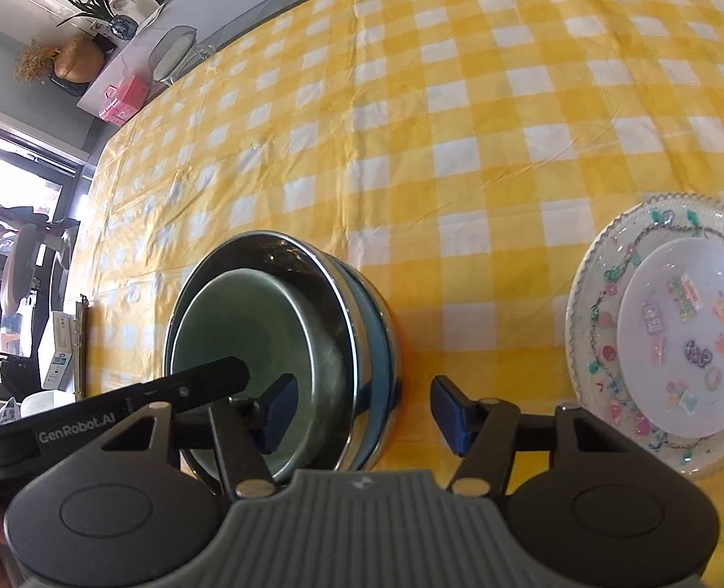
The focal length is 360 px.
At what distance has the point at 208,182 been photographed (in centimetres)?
34.7

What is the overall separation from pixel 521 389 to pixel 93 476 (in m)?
0.190

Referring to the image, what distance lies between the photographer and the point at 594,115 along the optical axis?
18.4 cm

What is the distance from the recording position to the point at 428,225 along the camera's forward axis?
8.85 inches

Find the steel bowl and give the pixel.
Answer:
(316,304)

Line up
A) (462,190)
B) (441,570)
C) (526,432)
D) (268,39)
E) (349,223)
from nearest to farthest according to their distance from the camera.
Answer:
1. (441,570)
2. (526,432)
3. (462,190)
4. (349,223)
5. (268,39)

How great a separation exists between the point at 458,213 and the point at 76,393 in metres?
0.529

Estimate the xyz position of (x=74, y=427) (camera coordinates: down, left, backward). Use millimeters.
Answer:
(52, 112, -103)

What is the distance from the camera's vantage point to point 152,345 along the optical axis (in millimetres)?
338

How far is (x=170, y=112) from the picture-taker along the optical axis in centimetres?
45.3

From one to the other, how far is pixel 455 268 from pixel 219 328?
0.135m

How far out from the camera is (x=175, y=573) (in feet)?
0.110

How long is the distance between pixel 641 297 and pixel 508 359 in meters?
0.080

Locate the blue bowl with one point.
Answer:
[378, 353]

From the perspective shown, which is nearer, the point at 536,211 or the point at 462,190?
the point at 536,211

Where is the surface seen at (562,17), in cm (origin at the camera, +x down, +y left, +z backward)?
(-22.8, -16.4, -20.3)

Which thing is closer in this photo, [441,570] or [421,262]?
[441,570]

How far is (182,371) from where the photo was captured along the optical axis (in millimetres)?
154

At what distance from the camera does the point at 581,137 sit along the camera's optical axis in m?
0.187

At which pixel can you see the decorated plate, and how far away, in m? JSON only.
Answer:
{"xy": [600, 280], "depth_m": 0.158}
